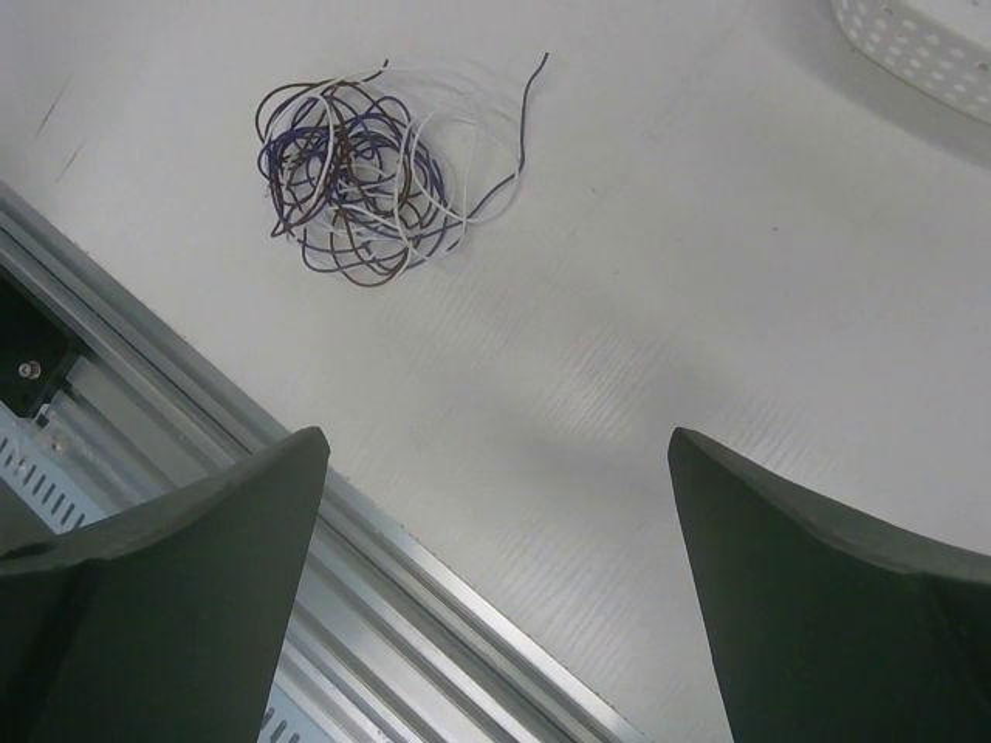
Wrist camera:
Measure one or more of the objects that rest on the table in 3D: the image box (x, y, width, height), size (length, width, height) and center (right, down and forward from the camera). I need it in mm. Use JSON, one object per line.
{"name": "tangled wire bundle", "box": [255, 54, 293, 234], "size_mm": [184, 133, 41], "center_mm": [-71, -123, 355]}

